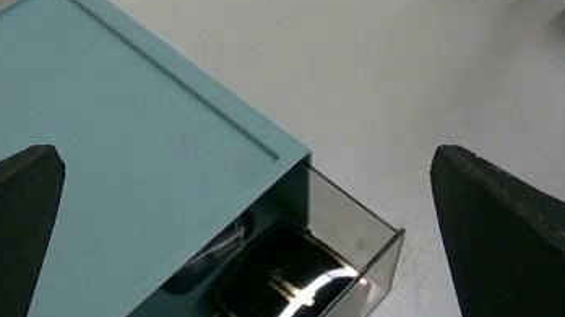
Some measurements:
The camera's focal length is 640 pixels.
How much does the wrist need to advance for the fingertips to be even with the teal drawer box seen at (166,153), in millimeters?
about 104mm
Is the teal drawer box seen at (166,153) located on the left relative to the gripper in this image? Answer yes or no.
yes
